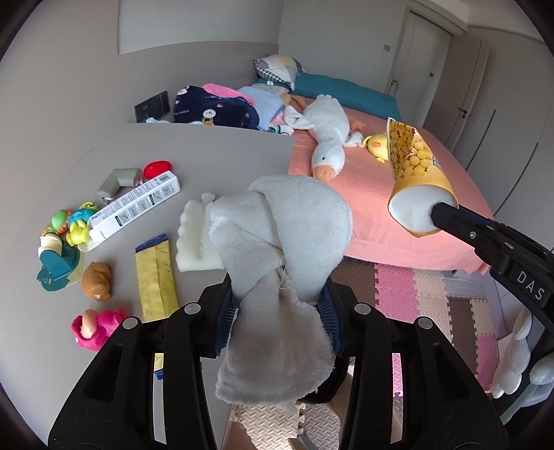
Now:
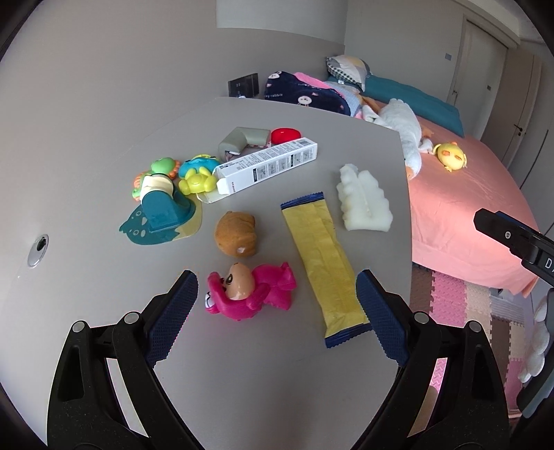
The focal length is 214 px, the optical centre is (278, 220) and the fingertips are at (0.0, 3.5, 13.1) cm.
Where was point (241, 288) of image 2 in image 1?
[87, 330]
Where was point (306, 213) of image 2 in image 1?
[148, 257]
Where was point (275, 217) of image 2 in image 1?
[130, 261]
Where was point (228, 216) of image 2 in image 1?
[88, 269]
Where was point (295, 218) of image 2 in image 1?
[141, 263]
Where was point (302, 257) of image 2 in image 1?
[141, 300]
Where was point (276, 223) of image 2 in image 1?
[130, 267]
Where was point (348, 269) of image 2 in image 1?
[167, 313]
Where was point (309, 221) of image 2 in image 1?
[148, 266]
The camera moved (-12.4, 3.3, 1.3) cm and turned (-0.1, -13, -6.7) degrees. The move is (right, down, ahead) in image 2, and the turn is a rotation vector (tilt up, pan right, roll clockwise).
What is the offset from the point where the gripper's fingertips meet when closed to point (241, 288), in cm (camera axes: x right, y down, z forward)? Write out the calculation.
Match in image 1: (87, 330)
Lens distortion: too large to triangulate
Depth by eye ≈ 13.4 cm
Right of the camera ≈ -2.4 cm
Down from the camera ≈ 4.5 cm
Offset = (right, down, depth) - fingertips = (-2.4, 4.5, 13.4) - (0.0, 3.5, 13.1) = (-2.4, 1.0, 0.3) cm
Is that point where the fingertips would close? maybe
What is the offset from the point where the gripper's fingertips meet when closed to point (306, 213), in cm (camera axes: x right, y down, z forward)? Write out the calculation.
Match in image 1: (148, 257)
Lens distortion: too large to triangulate
Depth by eye ≈ 21.2 cm
Right of the camera = (x - centre x) × depth / focal length = (306 - 278) × 21.2 / 214 = 2.8 cm
Down from the camera = (y - centre y) × depth / focal length = (213 - 220) × 21.2 / 214 = -0.7 cm
Offset = (right, down, depth) - fingertips = (2.8, -0.7, 21.2) - (0.0, 3.5, 13.1) = (2.8, -4.2, 8.1) cm
Is that point where the fingertips would close? no
